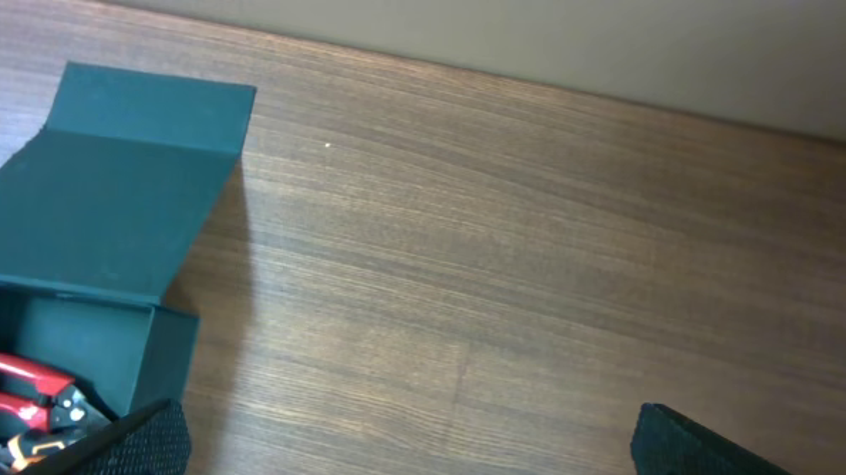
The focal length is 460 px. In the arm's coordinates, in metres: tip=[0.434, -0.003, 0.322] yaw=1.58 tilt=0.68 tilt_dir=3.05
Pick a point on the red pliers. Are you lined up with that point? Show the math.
Red pliers: at (61, 410)
Going straight down, the gripper lands at: (384, 382)
Error right in the image ≈ -0.272 m
Error up in the image ≈ -0.024 m
Image right, in the arm's axes = (cos(yaw), sin(yaw)) = (cos(1.58), sin(1.58)) = (-0.009, 1.000)
Image up, in the arm's axes = (-sin(yaw), cos(yaw)) = (-1.000, -0.009)
Move = error right × image right + error up × image up = -0.272 × (-0.009, 1.000) + (-0.024) × (-1.000, -0.009) = (0.026, -0.272) m
Target = tip + move = (0.434, -0.003) + (0.026, -0.272) = (0.460, -0.275) m
Distance to move = √(0.026² + (-0.272)²) = 0.273 m
Lined up (within 0.02 m)? 0.273 ≥ 0.02, so no
